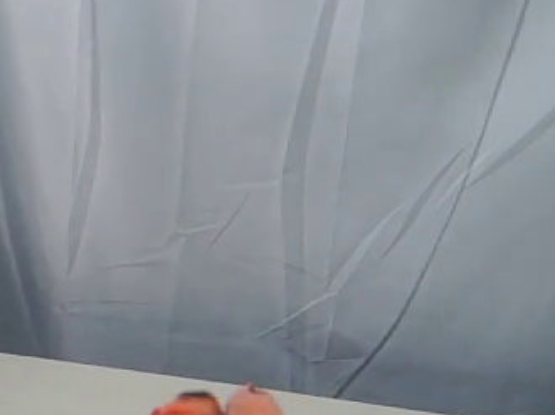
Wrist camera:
* **depth reading for pixel (470, 395) (inches):** 32.8
* **estimated depth of pixel (513, 131) (inches):** 30.6
* **pixel (120, 12) camera depth (inches):** 28.4
* **point-to-point distance pixel (111, 155)–pixel (120, 12) (inches):** 5.0
* **d(pixel (470, 395), pixel (308, 147)) (inches):** 11.7
* **distance camera to pixel (308, 147) (inches):** 30.3
